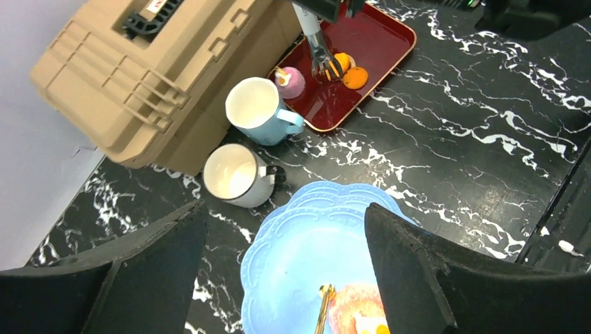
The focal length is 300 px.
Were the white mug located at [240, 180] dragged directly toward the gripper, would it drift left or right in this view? Right.
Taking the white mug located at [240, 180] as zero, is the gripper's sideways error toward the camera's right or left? Right.
